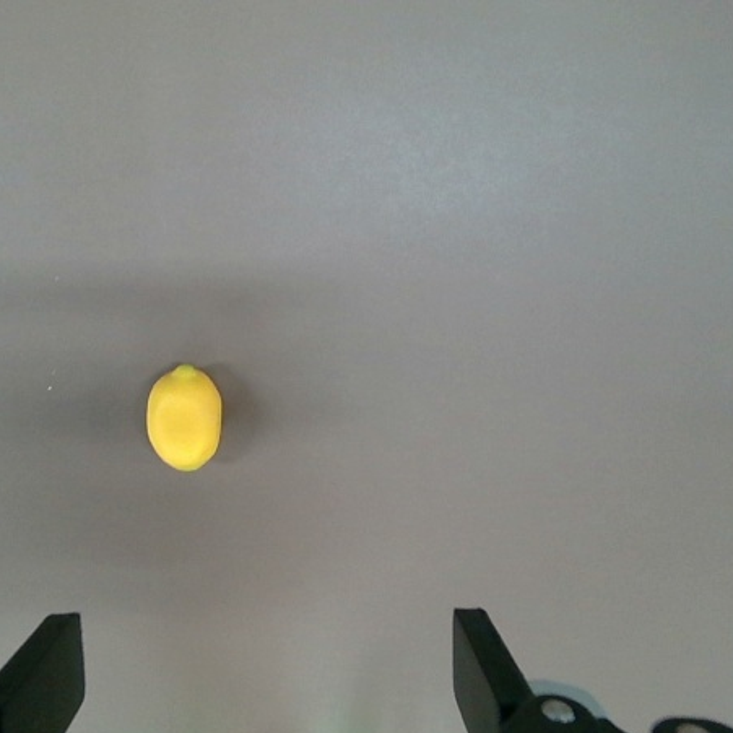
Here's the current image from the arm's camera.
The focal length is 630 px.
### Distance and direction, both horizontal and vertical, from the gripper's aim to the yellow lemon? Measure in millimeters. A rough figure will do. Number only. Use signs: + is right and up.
(-86, 10)

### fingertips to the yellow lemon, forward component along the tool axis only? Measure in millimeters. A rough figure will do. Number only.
343

